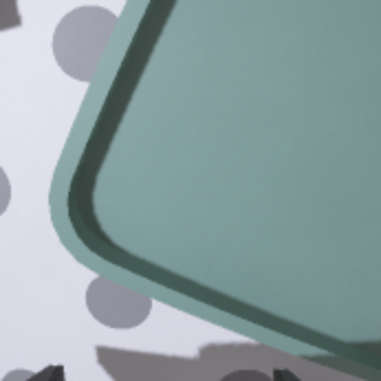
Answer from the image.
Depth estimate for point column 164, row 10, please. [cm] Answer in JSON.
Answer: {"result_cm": 12.6}
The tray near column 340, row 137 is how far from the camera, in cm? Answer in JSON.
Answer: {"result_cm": 13.5}
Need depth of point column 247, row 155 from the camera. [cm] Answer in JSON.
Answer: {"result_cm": 13.7}
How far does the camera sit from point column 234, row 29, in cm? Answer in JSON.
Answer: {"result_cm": 12.7}
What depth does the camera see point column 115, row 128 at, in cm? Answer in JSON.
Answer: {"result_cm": 13.6}
